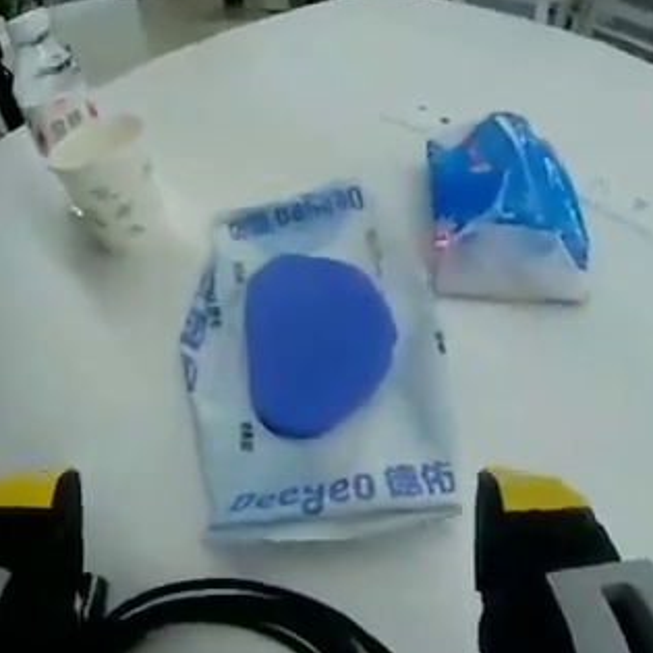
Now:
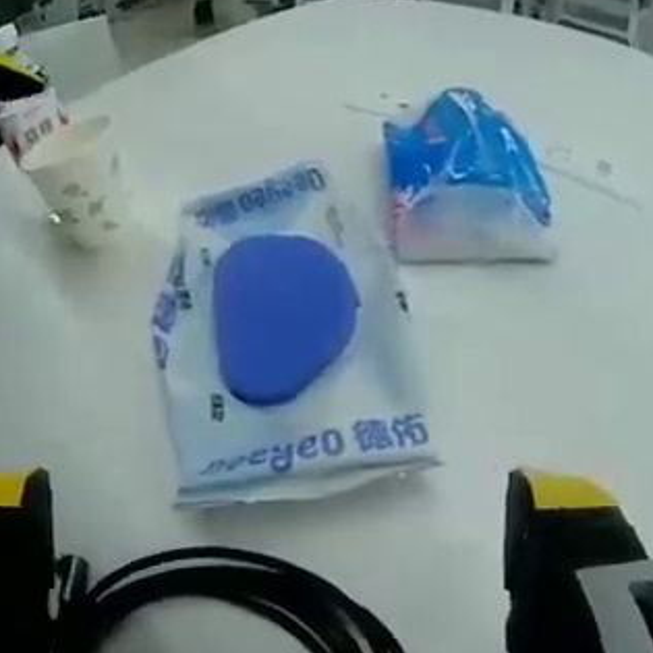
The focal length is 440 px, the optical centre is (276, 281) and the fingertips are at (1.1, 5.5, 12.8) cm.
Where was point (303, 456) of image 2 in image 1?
[334, 499]
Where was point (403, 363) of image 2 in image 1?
[437, 408]
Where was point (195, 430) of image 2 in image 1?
[224, 460]
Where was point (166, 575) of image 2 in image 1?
[190, 600]
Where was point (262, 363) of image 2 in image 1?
[294, 394]
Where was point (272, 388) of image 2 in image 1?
[304, 422]
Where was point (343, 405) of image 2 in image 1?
[375, 446]
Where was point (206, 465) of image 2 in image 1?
[234, 499]
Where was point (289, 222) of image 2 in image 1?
[326, 243]
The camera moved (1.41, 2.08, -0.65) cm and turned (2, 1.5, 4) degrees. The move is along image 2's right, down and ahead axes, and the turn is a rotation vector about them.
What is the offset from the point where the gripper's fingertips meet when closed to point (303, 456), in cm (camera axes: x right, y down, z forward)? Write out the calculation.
Match in image 1: (334, 499)
Lens distortion: too large to triangulate
Estimated depth ≈ 15.2 cm
Right of the camera ≈ 1.0 cm
Down from the camera ≈ 6.4 cm
Offset = (right, down, depth) - fingertips = (1.0, 6.4, 15.2) - (1.1, 5.5, 12.8) = (-0.1, 0.9, 2.4) cm
Would the fingertips close on that exact spot? no
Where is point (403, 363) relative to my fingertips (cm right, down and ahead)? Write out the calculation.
Match in image 1: (437, 408)
Lens distortion: too large to triangulate
Estimated depth ≈ 18.0 cm
Right of the camera ≈ 5.4 cm
Down from the camera ≈ 3.5 cm
Offset = (right, down, depth) - fingertips = (5.4, 3.5, 18.0) - (1.1, 5.5, 12.8) = (4.3, -2.0, 5.2) cm
Would the fingertips close on that exact spot? no
